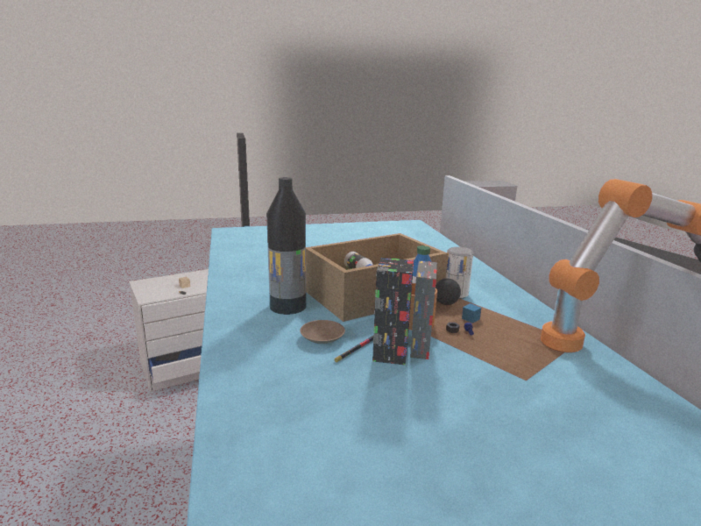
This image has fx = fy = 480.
Next, the distance between the bowl located at x=322, y=331 and the can located at x=460, y=267. Report lengths in cm. A rough figure will do. Number only.
40
Between the can located at x=460, y=267 and the bowl located at x=322, y=331, which is nearer the lens?
bowl
Which of pixel x=312, y=250 or pixel x=584, y=294 is the shorter distance from the camera?
pixel x=584, y=294
Depth comparison between pixel x=157, y=281 and the bottle located at x=286, y=251: which is farther?
pixel x=157, y=281
From the camera, how far is pixel x=375, y=257 in cm? A rough figure will do. Number only.
133
How far away from the viewer does the ball located at x=448, y=291 sit in cm? A rough figure will do. Number only.
116
